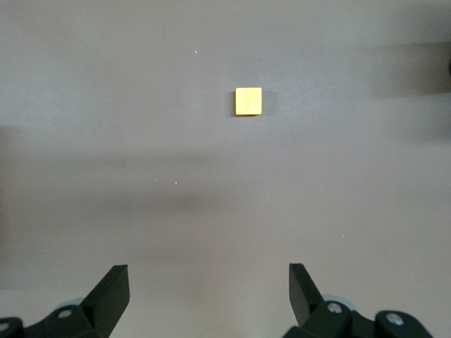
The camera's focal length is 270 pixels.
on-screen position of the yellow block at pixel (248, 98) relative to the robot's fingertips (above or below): above
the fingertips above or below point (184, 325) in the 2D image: above
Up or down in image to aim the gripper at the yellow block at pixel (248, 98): up
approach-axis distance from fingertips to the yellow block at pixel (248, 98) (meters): 0.382
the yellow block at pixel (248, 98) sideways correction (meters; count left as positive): -0.055
